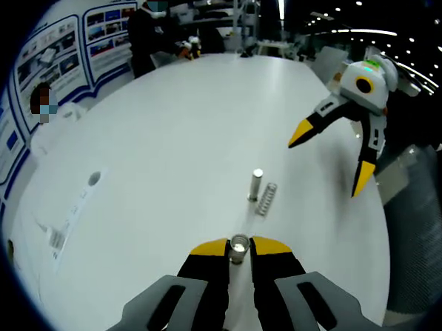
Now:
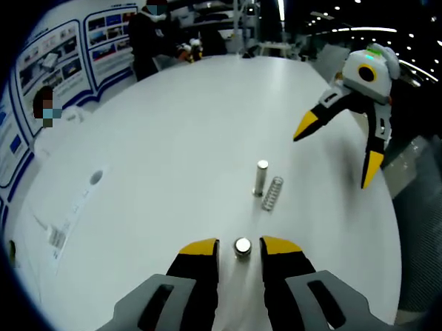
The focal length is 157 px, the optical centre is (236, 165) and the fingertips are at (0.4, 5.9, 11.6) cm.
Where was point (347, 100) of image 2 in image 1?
[343, 109]
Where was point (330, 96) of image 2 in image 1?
[326, 105]
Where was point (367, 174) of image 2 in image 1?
[358, 183]
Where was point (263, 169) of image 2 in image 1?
[258, 177]
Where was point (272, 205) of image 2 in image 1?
[266, 210]
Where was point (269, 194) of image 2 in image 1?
[264, 199]
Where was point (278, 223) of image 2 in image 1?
[271, 226]
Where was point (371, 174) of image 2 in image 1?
[362, 183]
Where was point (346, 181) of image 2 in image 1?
[338, 187]
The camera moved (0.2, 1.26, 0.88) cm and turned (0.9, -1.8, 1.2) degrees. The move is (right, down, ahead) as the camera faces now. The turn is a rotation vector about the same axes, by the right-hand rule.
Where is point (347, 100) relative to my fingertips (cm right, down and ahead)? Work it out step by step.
Match in image 1: (343, 109)
Lens distortion: too large to triangulate
Depth by eye ≈ 18.2 cm
Right of the camera ≈ 17.2 cm
Down from the camera ≈ -10.0 cm
Offset = (right, down, depth) - fingertips = (17.2, -10.0, 18.2) - (0.4, 5.9, 11.6) = (16.8, -15.9, 6.6) cm
Is that point where the fingertips would close? no
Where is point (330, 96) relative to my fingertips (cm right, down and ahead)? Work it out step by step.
Match in image 1: (326, 105)
Lens distortion: too large to triangulate
Depth by eye ≈ 18.9 cm
Right of the camera ≈ 14.2 cm
Down from the camera ≈ -10.3 cm
Offset = (right, down, depth) - fingertips = (14.2, -10.3, 18.9) - (0.4, 5.9, 11.6) = (13.8, -16.2, 7.3) cm
Is that point where the fingertips would close? no
